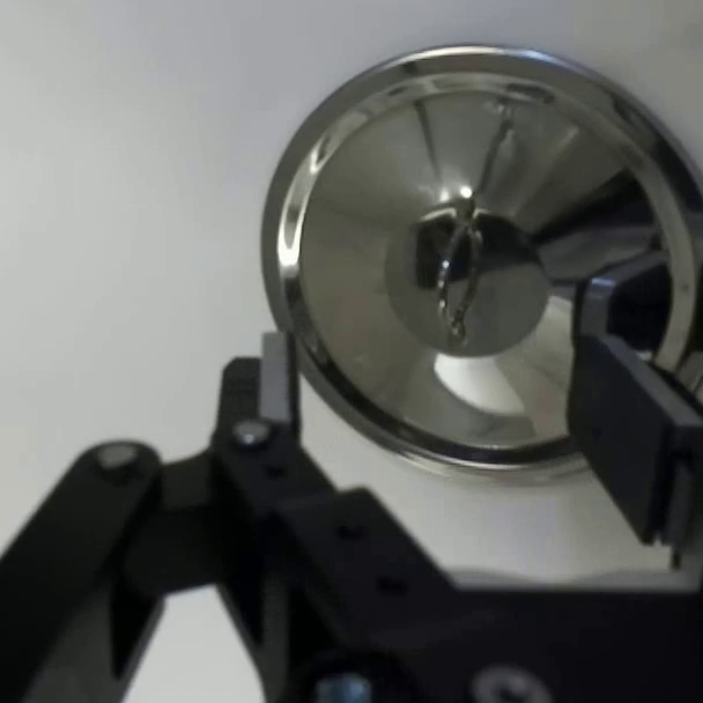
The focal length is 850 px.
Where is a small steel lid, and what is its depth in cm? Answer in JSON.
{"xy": [490, 221], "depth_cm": 17.5}
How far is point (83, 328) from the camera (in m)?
0.251
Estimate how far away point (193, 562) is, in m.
0.116
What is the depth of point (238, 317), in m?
0.222
